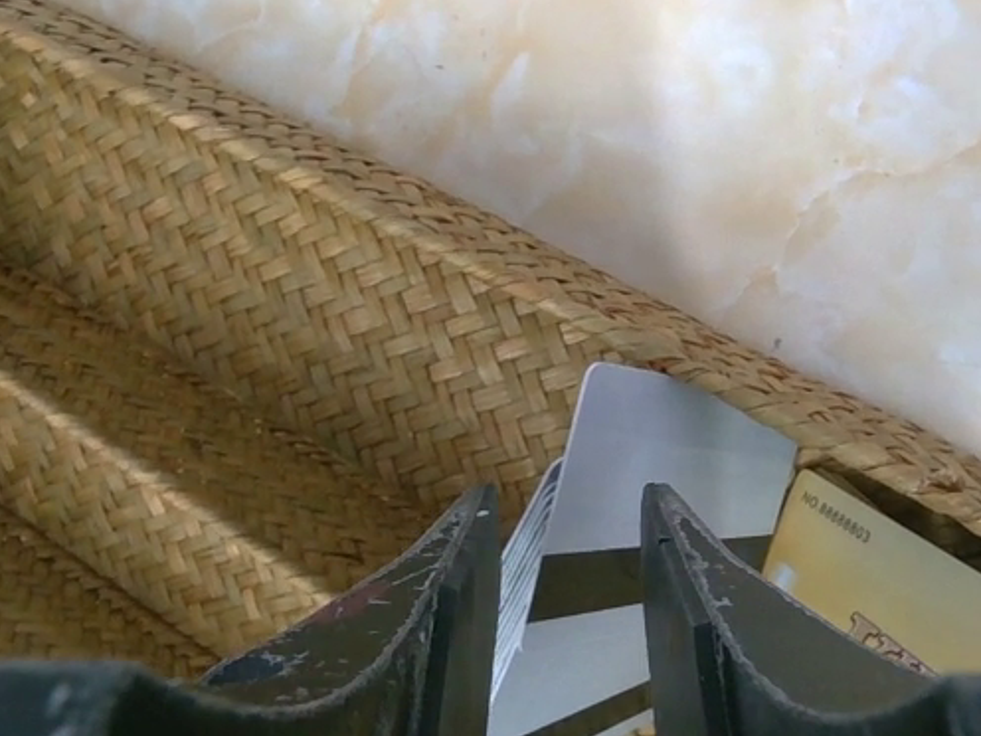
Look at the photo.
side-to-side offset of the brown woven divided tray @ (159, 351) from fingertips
132 mm to the left.
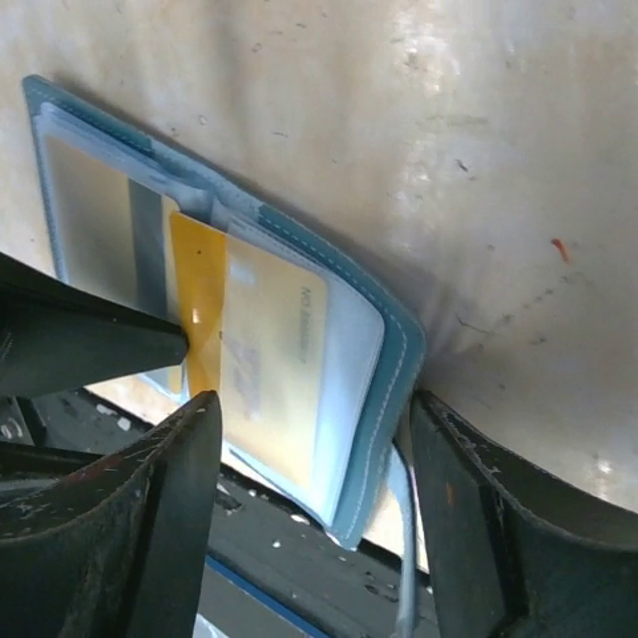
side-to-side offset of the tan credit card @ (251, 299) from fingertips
19 mm to the left.
